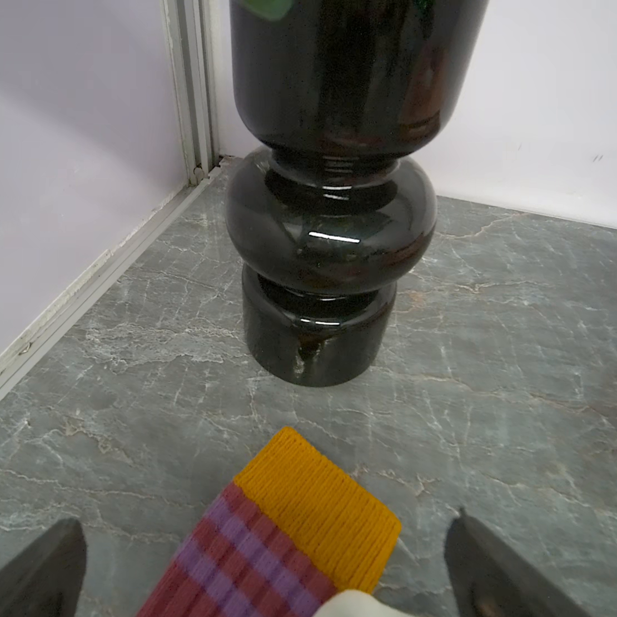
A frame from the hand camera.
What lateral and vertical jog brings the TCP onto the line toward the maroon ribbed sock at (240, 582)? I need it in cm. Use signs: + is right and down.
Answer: (-0.7, 7.1)
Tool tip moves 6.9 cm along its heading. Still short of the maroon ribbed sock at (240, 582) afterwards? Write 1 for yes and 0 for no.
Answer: 0
